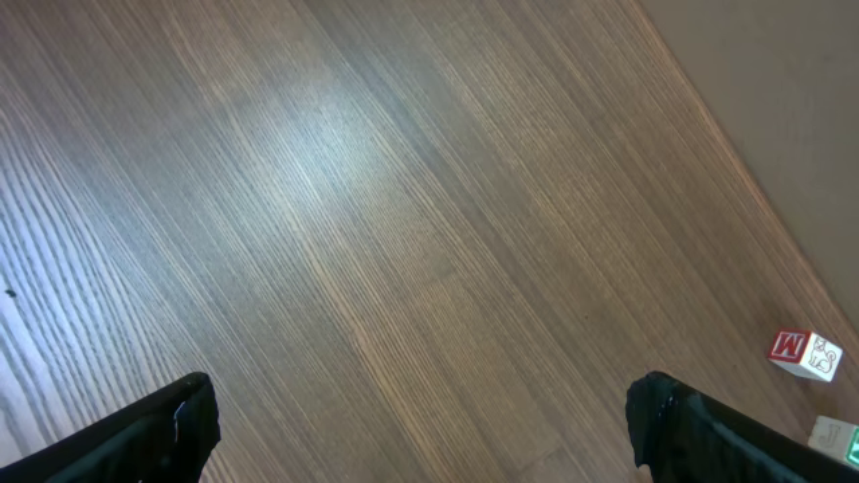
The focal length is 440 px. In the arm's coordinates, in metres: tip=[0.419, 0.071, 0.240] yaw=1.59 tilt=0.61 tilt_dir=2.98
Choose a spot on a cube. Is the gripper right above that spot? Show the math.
Cube: at (803, 353)
Where the gripper would land: (388, 331)
Offset right in the picture ≈ 0.333 m
Offset up in the picture ≈ -0.015 m
Picture right, in the arm's axes = (cos(yaw), sin(yaw)) = (cos(1.59), sin(1.59)) = (-0.019, 1.000)
Picture up, in the arm's axes = (-sin(yaw), cos(yaw)) = (-1.000, -0.019)
Move = offset right · picture right + offset up · picture up = 0.333 · (-0.019, 1.000) + (-0.015) · (-1.000, -0.019) = (0.009, 0.333) m
New position = tip + move = (0.419, 0.071) + (0.009, 0.333) = (0.428, 0.404) m
Distance to move = √(0.009² + 0.333²) = 0.333 m
Lined up (within 0.02 m)? 0.333 ≥ 0.02, so no
